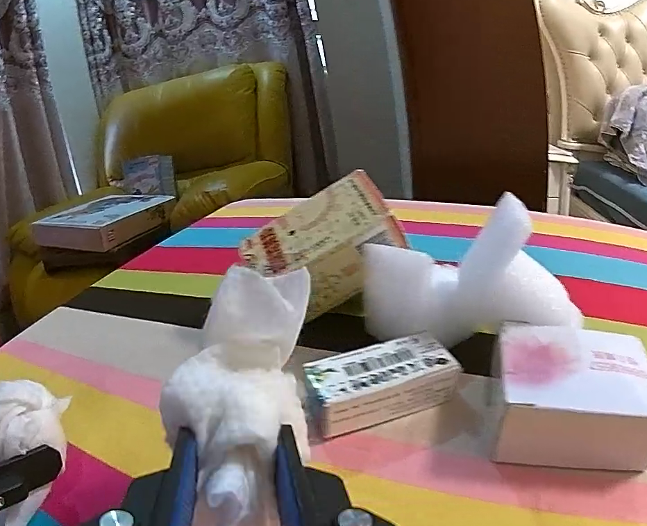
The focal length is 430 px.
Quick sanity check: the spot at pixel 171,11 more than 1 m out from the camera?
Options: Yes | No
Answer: Yes
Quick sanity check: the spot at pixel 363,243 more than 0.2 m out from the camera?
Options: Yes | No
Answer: Yes
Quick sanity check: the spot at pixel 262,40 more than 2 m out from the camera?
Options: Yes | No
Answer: No
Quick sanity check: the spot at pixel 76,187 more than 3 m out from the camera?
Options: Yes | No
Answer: No
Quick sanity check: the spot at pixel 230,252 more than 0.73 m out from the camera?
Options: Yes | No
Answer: No
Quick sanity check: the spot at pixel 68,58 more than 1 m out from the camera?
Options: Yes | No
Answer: Yes
